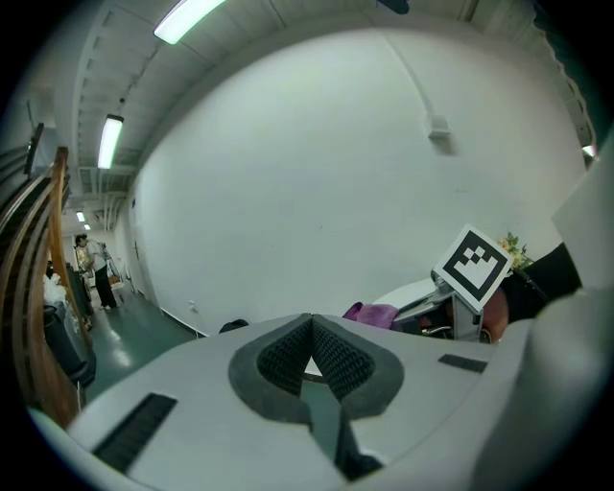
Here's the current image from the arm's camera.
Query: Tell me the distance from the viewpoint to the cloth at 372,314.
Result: Its depth is about 6.5 inches.
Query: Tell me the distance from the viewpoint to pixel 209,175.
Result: Its depth is about 29.6 inches.
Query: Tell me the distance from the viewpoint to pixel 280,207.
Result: Its depth is about 24.9 inches.
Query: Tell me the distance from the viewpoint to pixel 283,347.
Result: Its depth is about 2.9 inches.
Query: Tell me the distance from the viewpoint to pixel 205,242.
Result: Its depth is about 32.9 inches.
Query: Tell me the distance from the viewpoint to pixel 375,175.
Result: Its depth is about 19.4 inches.
